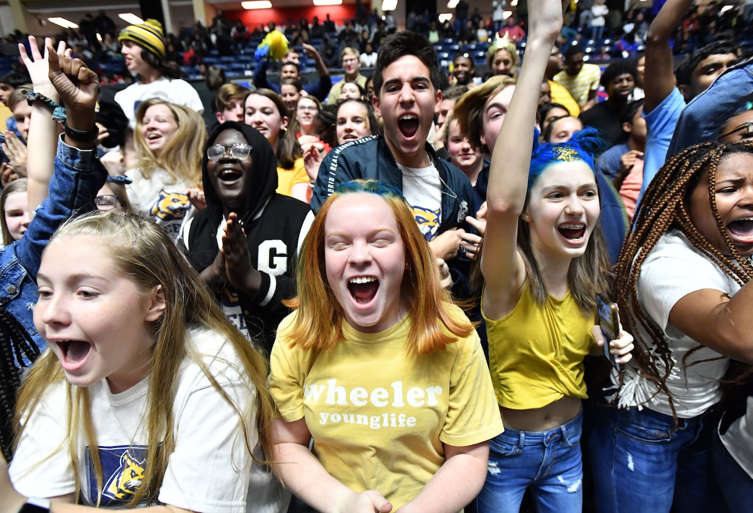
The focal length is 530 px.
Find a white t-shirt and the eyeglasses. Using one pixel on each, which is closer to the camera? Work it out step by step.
White t-shirt: pixel (657, 303), depth ≈ 106.0 cm
Eyeglasses: pixel (233, 150), depth ≈ 142.3 cm
Comparison: 106.0 < 142.3
Closer: white t-shirt
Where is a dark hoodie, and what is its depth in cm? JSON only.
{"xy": [262, 239], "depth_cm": 141.1}
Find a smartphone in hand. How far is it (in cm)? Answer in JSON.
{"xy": [608, 326], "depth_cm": 107.4}
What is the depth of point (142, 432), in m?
0.976
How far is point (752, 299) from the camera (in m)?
0.927
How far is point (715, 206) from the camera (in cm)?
107.9
